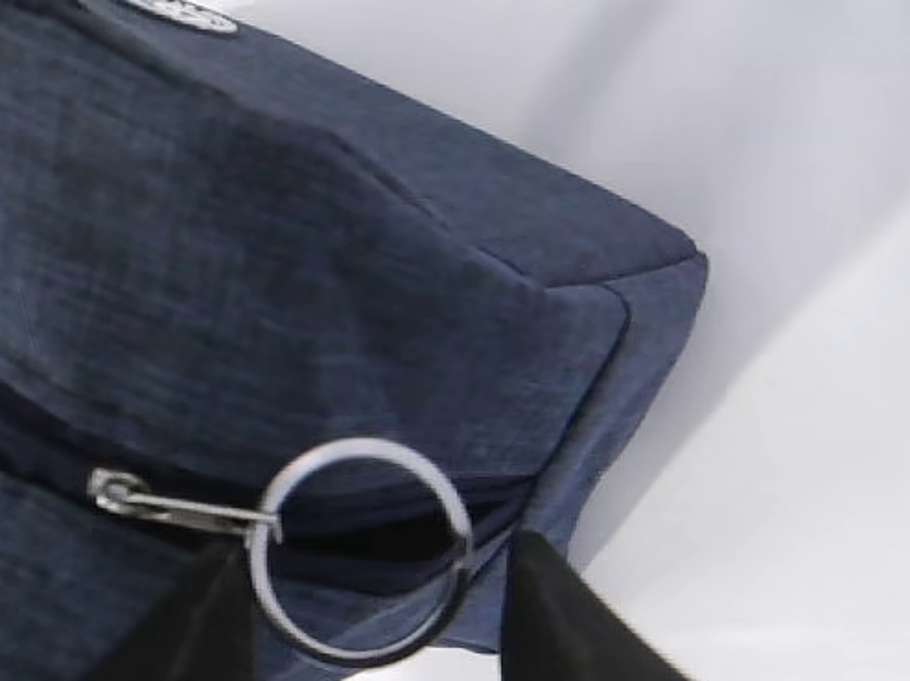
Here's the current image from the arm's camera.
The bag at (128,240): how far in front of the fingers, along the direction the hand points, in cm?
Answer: 1.3 centimetres.
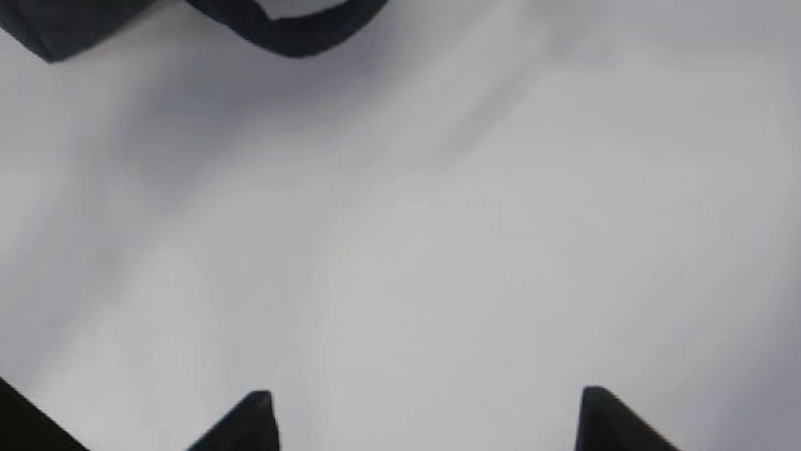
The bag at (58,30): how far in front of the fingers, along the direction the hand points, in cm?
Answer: 20.1 centimetres.
